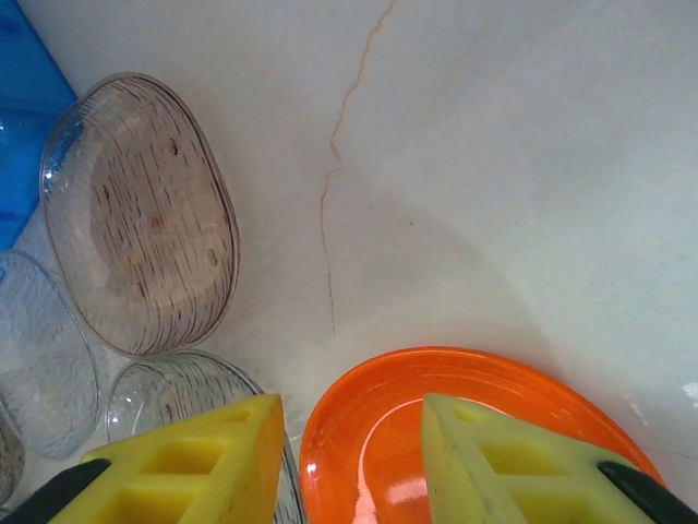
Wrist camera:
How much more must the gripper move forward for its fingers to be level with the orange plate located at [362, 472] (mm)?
About 68 millimeters.
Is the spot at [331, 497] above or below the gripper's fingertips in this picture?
Below.
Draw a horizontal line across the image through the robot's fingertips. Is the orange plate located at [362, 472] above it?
No.
